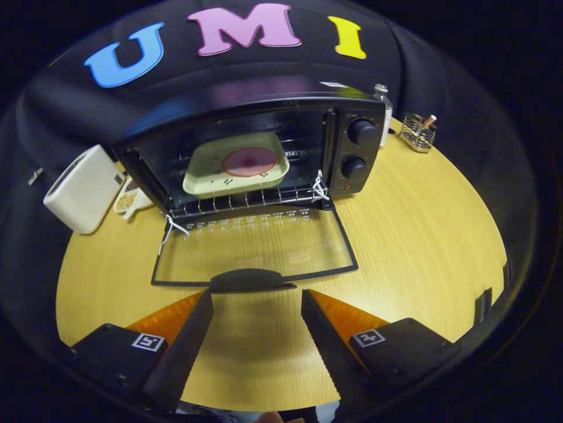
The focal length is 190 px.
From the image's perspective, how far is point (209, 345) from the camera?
0.600 ft

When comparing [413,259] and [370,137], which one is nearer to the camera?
[370,137]

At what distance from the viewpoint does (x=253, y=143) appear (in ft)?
1.042

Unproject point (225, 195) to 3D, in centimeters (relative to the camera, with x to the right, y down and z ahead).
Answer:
(-8.2, -2.8, 27.5)

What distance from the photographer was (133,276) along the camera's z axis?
241 millimetres

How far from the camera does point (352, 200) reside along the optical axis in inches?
12.87

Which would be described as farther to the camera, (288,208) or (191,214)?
(288,208)

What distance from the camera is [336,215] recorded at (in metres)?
0.303

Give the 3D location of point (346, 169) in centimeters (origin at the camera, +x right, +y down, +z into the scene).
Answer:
(8.9, -6.5, 24.5)

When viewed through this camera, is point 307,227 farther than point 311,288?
Yes

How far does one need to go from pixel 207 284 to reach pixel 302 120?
0.340 m

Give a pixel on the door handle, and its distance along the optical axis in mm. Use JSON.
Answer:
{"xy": [248, 279], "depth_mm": 226}

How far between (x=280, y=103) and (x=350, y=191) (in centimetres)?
19.1

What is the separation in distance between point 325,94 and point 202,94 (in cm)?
18.2

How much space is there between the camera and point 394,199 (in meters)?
0.318

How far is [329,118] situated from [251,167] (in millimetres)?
144

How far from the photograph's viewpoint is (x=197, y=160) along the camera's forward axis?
302 millimetres

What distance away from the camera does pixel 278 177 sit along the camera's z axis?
10.29 inches
